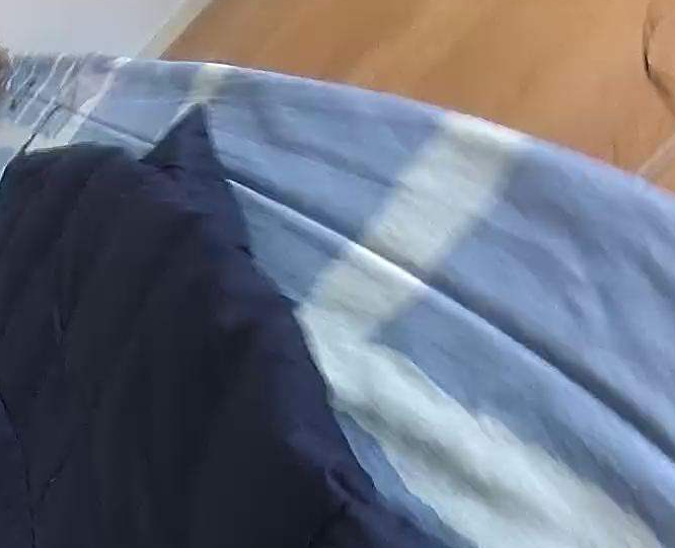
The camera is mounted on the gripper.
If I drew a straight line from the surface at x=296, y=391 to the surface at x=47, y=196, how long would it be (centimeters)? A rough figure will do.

19 cm.

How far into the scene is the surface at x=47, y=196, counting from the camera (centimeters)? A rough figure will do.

25 cm.

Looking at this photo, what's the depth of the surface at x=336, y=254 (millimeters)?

189 mm.

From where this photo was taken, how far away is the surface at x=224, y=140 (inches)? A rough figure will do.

11 in.

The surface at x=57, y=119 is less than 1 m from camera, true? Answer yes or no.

Yes.

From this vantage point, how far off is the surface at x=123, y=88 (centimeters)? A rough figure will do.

43 cm.

